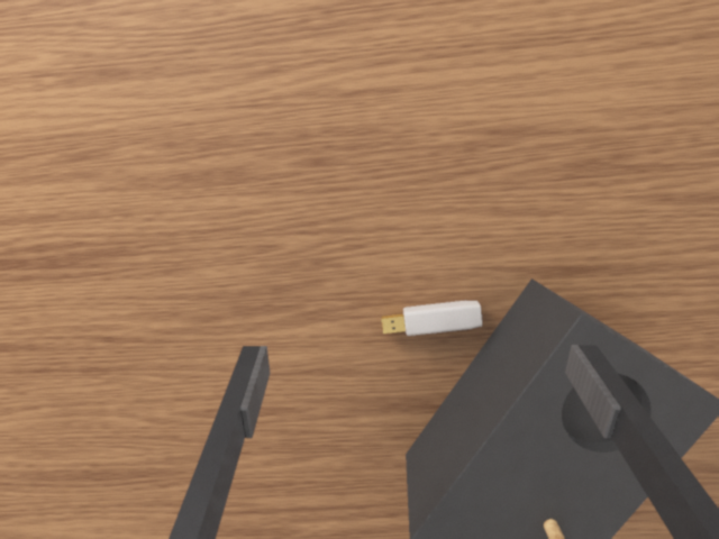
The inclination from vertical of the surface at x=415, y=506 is 0 deg.
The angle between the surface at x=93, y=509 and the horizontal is 0 deg.
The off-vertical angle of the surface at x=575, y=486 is 90 deg.
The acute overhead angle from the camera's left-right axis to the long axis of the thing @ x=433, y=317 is 8 deg.
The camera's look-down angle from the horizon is 79 deg.
